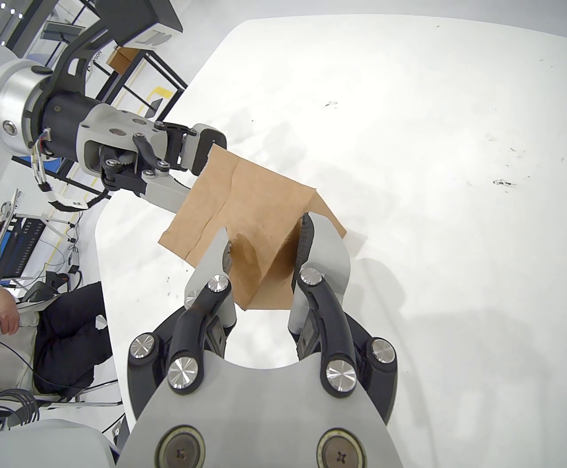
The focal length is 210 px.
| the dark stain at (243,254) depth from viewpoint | 12.3 cm |
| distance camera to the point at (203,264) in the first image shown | 10.0 cm |
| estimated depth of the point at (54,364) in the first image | 78.9 cm |
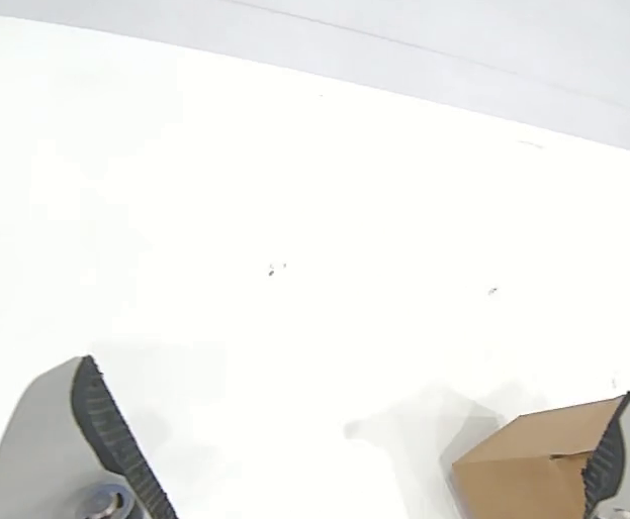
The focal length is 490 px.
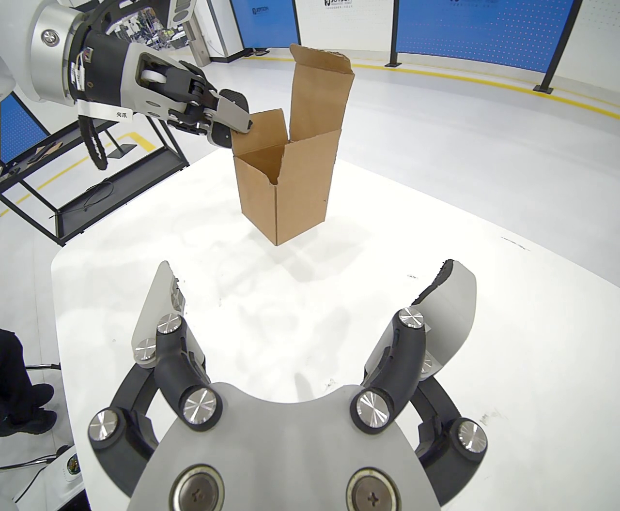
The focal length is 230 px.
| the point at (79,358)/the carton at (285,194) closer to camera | the carton at (285,194) |
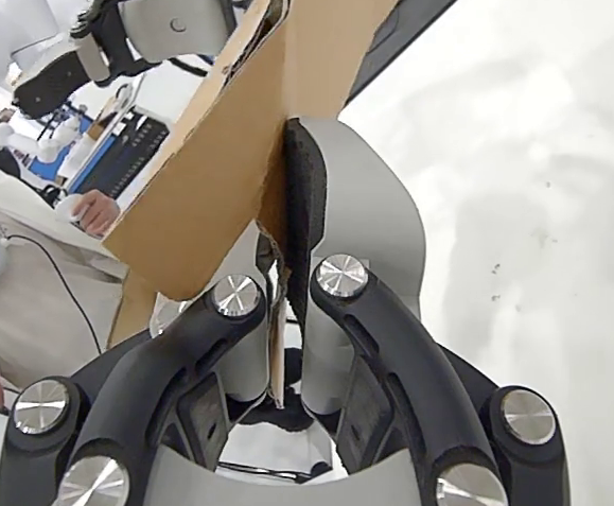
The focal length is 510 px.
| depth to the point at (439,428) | 7.1 cm |
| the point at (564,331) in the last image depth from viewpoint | 28.7 cm |
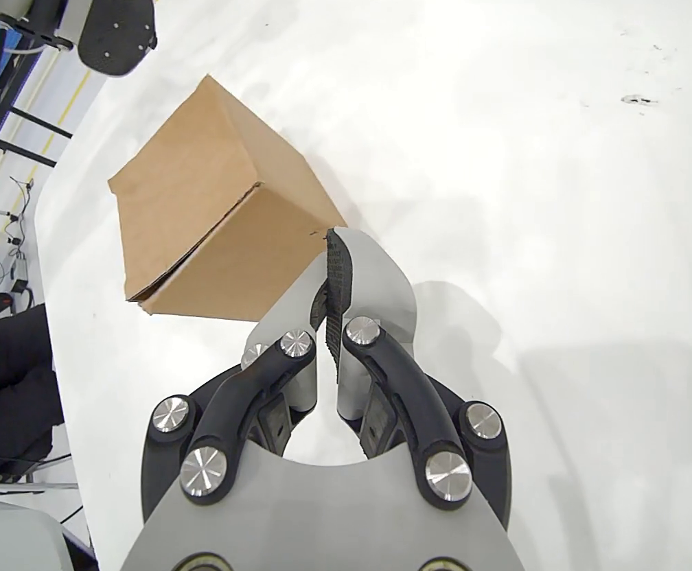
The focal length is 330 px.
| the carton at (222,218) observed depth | 11.9 cm |
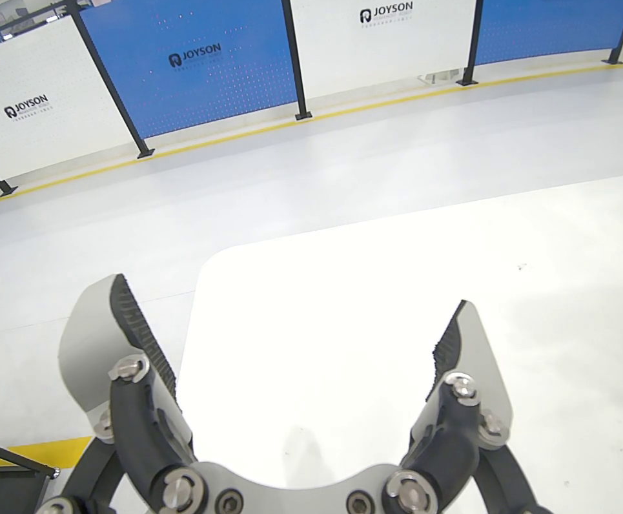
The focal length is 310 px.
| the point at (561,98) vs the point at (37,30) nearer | the point at (37,30) |
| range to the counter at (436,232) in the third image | 33.1 cm |
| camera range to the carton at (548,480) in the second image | 23.8 cm |
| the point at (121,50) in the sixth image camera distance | 232.7 cm |
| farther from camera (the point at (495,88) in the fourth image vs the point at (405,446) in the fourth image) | the point at (495,88) in the fourth image |
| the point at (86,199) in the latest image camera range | 226.5 cm |
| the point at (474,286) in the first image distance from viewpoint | 12.7 cm |
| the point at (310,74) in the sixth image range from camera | 273.1 cm |
